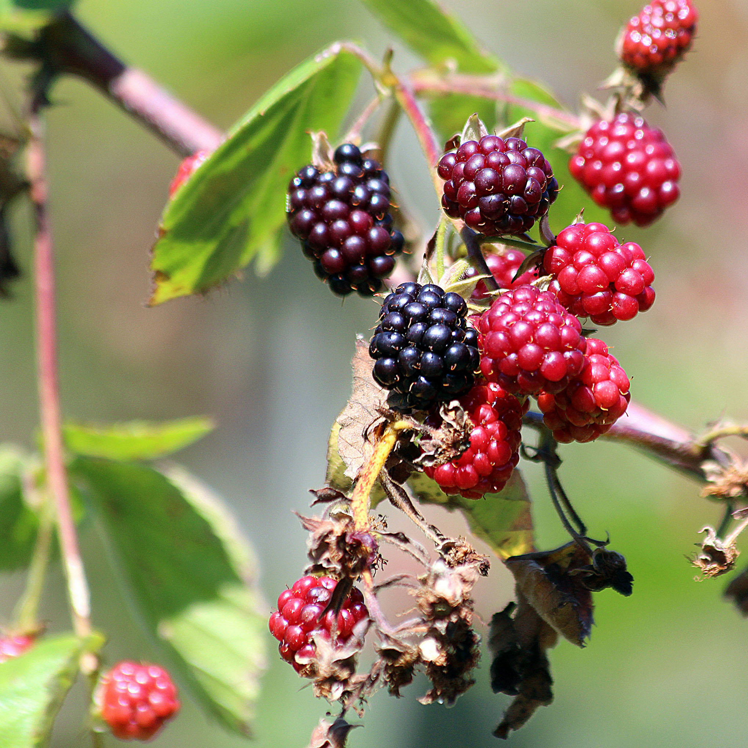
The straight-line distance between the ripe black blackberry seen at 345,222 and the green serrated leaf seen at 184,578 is 8.0 cm.
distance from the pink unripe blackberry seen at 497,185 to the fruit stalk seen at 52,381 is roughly 8.8 cm
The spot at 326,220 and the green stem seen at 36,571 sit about 8.1 cm from each other.
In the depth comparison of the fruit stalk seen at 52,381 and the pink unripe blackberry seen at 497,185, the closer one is the pink unripe blackberry.
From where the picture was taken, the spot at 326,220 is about 15.0 cm away.
